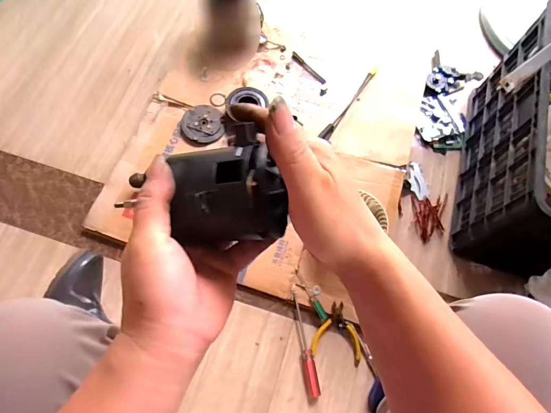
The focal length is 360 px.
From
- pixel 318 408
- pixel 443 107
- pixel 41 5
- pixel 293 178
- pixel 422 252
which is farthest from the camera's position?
pixel 41 5

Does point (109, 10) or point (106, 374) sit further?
point (109, 10)

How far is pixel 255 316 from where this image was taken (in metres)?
0.748

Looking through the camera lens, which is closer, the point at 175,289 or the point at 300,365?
the point at 175,289

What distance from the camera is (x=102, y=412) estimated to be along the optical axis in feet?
0.687

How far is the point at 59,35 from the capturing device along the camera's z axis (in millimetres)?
1011

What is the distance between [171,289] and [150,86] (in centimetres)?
85.9

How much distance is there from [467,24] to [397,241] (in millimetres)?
734

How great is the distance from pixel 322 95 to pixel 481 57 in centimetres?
48.9

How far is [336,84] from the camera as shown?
0.957 meters

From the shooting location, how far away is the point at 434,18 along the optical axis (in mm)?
1104

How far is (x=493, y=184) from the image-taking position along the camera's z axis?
2.380 ft

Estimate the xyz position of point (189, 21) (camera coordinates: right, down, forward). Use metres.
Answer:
(-0.250, -0.540, 1.061)

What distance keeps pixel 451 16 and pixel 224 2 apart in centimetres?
68.8

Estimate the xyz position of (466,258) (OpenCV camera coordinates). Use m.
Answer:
(0.420, 0.115, 0.800)

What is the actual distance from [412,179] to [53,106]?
912 millimetres

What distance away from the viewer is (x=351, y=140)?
2.918 feet

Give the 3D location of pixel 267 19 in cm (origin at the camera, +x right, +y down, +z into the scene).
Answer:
(-2.2, -53.5, 104.5)

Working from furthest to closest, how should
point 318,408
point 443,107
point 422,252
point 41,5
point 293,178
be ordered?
point 41,5, point 443,107, point 422,252, point 318,408, point 293,178

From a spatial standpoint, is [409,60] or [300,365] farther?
[409,60]

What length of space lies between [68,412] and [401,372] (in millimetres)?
207

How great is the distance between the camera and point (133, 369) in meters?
0.215

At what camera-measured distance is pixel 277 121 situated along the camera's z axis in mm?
210
